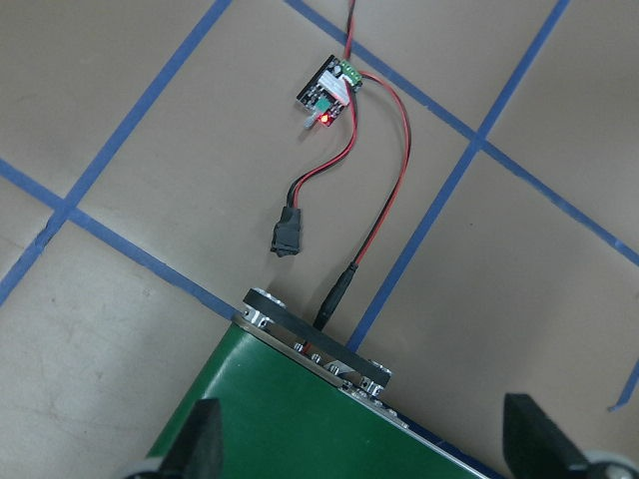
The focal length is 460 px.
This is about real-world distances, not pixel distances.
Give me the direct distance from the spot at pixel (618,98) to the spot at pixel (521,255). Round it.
19 cm

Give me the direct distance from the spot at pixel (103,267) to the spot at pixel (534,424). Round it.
31 cm

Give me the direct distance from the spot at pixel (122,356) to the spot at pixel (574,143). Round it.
43 cm

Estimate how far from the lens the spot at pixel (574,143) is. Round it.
43 cm

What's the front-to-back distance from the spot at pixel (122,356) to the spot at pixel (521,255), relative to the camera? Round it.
7 cm

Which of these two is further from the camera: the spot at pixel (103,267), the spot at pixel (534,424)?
the spot at pixel (103,267)

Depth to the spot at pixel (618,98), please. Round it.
44 cm

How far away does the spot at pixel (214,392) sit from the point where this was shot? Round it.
28 cm

